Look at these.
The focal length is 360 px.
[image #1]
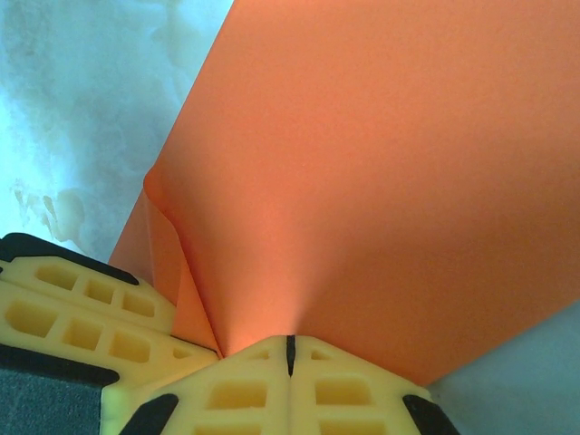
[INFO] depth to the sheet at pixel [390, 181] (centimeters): 8
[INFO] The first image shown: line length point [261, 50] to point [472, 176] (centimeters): 6
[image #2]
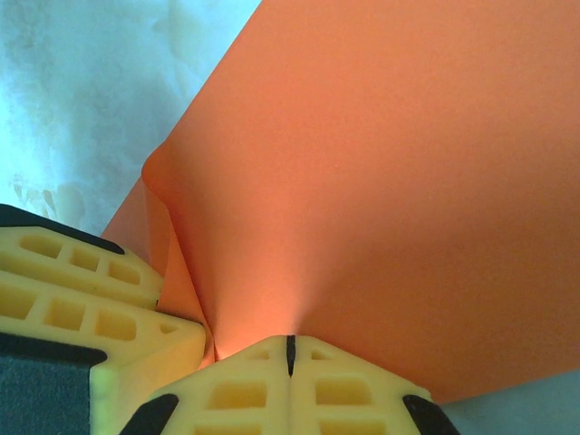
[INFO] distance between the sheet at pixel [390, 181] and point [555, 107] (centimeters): 3
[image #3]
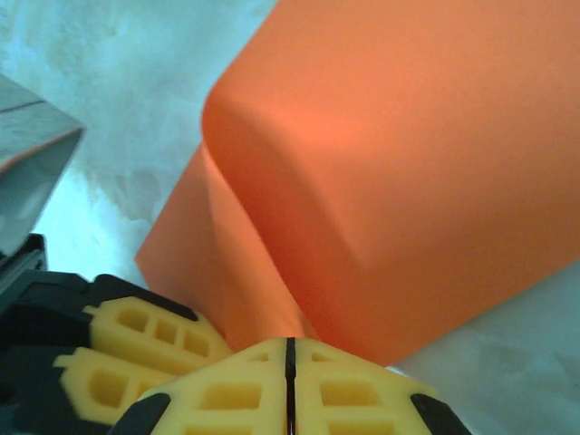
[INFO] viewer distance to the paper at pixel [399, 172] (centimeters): 9
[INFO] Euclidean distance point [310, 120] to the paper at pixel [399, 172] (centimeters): 3
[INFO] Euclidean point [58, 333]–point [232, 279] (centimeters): 6
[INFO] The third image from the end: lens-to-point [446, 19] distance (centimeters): 7
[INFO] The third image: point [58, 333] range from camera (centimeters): 11
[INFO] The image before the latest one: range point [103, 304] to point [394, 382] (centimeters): 7
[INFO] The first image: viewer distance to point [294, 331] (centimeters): 10
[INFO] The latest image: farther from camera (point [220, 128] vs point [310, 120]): point [220, 128]
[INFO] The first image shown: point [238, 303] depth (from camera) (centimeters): 11
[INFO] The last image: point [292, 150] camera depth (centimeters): 11
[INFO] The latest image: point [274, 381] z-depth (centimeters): 7
